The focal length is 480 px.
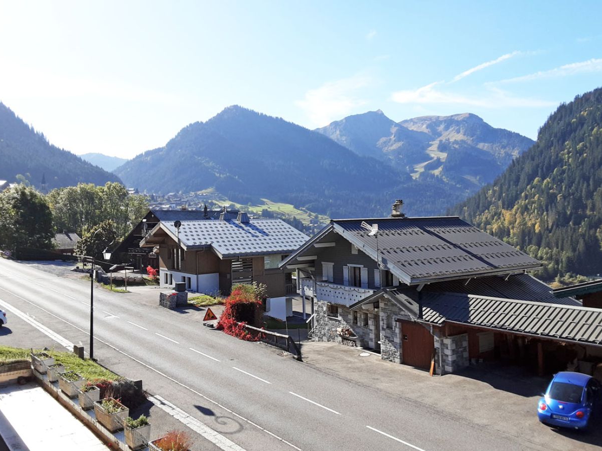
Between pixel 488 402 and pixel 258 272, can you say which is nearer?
pixel 488 402

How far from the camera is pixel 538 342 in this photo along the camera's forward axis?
22.8m

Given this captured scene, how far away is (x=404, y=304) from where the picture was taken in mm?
26010

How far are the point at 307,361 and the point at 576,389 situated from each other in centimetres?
1431

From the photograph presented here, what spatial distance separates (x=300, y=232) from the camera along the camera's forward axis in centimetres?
5728

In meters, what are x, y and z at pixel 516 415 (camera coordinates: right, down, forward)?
(8.41, 7.42, 18.72)

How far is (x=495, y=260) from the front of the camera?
3125 centimetres

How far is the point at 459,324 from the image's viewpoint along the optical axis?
2306 cm

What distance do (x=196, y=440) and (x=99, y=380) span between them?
5638 mm

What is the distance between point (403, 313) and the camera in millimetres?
26964

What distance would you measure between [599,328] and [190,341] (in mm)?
22683

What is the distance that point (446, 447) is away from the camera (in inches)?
643

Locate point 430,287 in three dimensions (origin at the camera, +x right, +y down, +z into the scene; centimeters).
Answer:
(767, 369, 2851)

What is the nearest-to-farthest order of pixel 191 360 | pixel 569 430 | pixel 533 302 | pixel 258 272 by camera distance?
1. pixel 569 430
2. pixel 533 302
3. pixel 191 360
4. pixel 258 272

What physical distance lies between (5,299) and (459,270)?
37.8m

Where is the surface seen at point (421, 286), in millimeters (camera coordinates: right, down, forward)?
(6696, 3404, 26753)

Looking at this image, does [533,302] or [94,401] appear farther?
[533,302]

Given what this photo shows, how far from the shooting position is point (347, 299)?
32.4m

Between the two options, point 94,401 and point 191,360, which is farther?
point 191,360

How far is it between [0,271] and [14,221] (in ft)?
61.6

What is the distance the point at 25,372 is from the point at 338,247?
67.6 feet

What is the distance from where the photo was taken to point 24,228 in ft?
244

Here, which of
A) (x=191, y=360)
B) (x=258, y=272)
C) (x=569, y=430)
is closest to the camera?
(x=569, y=430)
